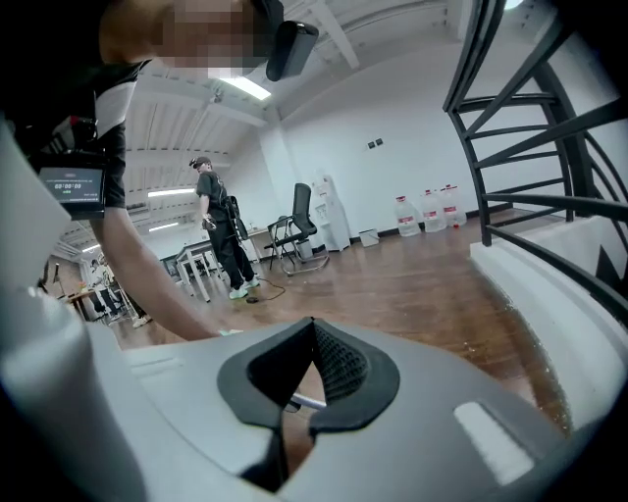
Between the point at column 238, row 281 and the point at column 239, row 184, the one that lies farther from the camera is the point at column 239, row 184.
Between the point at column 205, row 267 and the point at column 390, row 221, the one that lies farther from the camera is the point at column 205, row 267.
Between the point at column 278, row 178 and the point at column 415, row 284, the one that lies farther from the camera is the point at column 278, row 178.
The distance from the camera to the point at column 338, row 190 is 2.19m.
